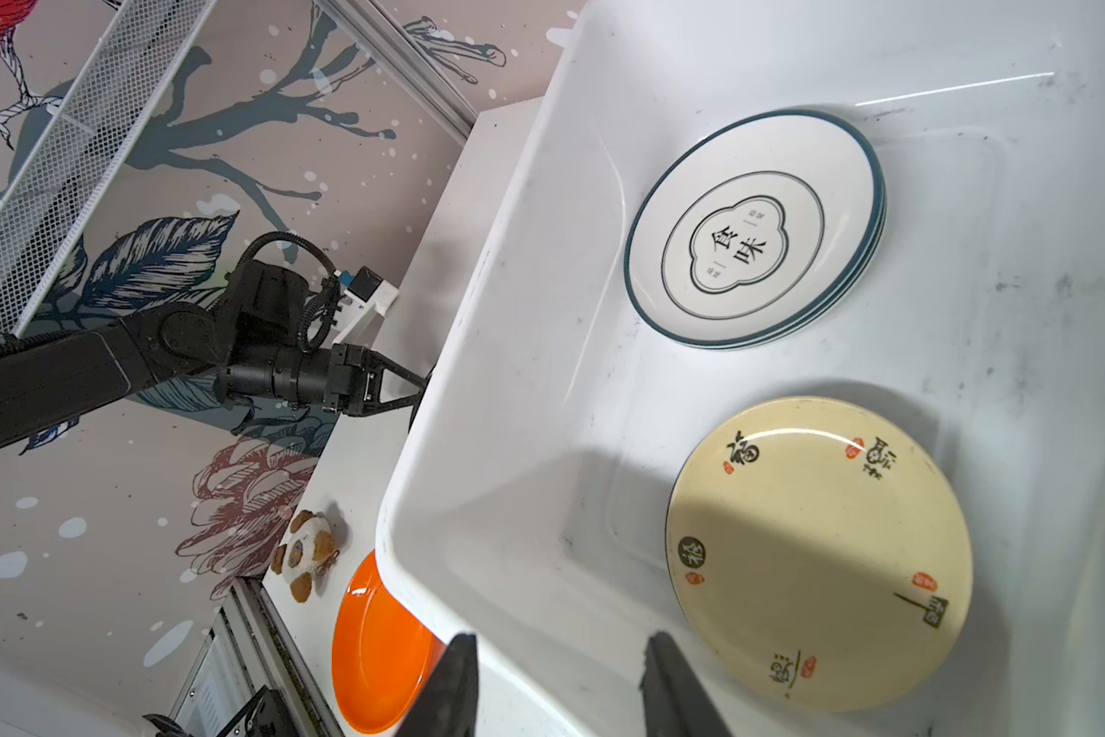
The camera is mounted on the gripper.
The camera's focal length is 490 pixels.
Does moving the orange plate @ (389, 648) to where the cream plate @ (817, 539) is mean moving it farther from the camera or closer to the camera?
closer

Relative position in the image: is the cream plate @ (817, 539) right or left of the orange plate @ (389, 648)?
right

Does the cream plate @ (817, 539) exceed the width that fits between gripper fingers opened to 6 cm? Return a boolean.
true

